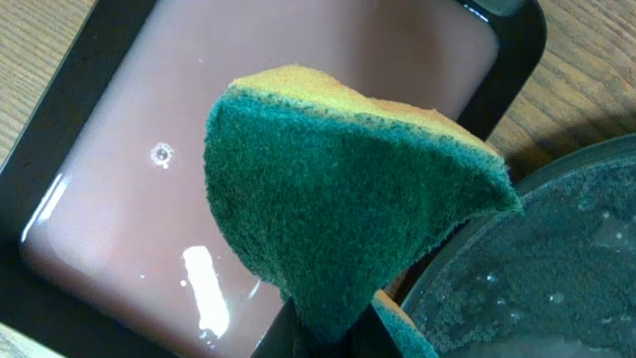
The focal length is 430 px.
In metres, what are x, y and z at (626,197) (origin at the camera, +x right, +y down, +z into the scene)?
(0.181, 0.011, 0.244)

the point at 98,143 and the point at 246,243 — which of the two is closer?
the point at 246,243

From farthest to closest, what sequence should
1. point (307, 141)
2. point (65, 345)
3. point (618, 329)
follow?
point (618, 329)
point (65, 345)
point (307, 141)

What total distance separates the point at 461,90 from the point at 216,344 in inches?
8.08

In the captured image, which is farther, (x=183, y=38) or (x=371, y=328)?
(x=183, y=38)

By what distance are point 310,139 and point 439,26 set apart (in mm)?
188

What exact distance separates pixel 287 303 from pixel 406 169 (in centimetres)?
3.7

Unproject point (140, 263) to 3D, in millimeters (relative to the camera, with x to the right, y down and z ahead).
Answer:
(-103, 49, 248)

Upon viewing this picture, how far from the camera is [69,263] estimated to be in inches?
9.71

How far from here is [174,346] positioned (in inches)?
10.05

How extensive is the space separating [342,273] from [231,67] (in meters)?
0.183

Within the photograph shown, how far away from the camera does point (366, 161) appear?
2.79 inches

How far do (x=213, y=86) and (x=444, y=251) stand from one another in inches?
6.35

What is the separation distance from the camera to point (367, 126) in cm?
7.1

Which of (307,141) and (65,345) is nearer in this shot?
(307,141)

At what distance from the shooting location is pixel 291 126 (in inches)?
2.85

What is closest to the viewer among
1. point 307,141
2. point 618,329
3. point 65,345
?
point 307,141

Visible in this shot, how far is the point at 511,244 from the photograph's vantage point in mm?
248

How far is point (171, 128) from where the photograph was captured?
9.33 inches

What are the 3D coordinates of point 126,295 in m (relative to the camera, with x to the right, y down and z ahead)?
(-0.112, 0.068, 0.250)

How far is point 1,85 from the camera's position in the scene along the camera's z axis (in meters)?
0.234

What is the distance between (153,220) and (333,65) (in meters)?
0.134

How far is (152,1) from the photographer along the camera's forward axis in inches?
8.76
